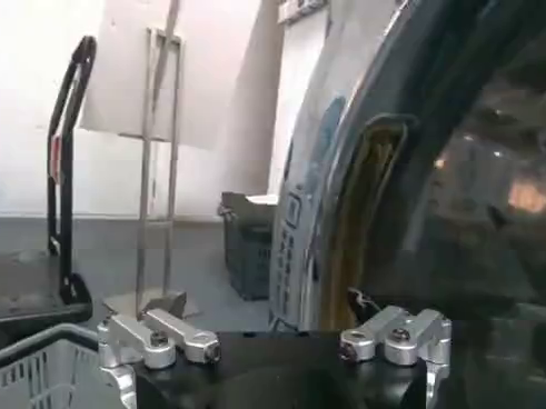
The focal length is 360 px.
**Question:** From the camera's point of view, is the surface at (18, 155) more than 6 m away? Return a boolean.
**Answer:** False

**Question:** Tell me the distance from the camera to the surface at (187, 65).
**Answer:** Around 1.30 m

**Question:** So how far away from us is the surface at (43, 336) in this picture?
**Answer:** Around 0.70 m

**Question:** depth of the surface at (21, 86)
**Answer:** Around 2.40 m

